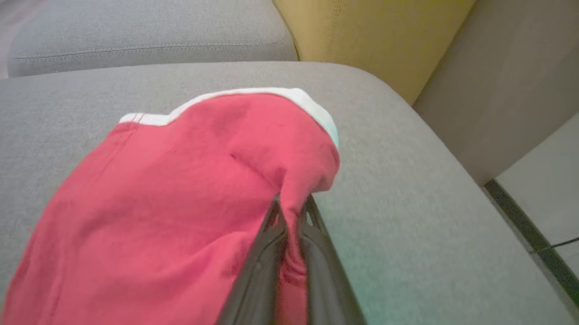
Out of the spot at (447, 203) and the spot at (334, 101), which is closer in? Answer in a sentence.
That's the spot at (447, 203).
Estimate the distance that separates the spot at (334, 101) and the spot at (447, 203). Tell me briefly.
Approximately 6.5 inches.
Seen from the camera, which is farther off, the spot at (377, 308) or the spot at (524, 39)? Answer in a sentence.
It would be the spot at (524, 39).
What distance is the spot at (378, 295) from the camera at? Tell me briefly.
5.7 inches or so.
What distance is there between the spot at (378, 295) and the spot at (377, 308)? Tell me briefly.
About 0.3 inches, straight-line.
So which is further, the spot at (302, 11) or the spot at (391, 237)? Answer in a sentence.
The spot at (302, 11) is deeper.
